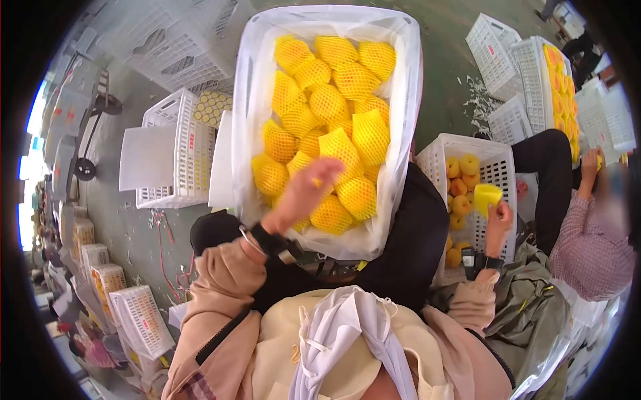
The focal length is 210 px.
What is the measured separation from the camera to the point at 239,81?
1.157 feet

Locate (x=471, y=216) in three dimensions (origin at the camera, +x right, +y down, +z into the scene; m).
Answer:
(0.537, 0.068, 0.644)

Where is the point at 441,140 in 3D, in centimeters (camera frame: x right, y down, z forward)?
(30.6, -16.2, 48.6)

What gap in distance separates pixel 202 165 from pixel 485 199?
955 millimetres

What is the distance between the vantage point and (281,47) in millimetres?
390

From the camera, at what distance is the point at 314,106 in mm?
442

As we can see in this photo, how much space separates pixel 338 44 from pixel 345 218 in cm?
41.5

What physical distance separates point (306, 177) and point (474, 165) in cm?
64.1

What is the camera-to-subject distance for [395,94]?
0.357 meters

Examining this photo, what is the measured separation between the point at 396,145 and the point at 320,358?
37.6 centimetres

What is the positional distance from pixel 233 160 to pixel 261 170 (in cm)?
7.3

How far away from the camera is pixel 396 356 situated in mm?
153

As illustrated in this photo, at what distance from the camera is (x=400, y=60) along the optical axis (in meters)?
0.315

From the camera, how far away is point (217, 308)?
0.755ft

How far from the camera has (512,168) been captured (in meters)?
0.459

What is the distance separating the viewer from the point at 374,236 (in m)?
0.438

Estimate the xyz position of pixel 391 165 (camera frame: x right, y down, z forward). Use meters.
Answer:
(0.123, -0.068, 0.399)
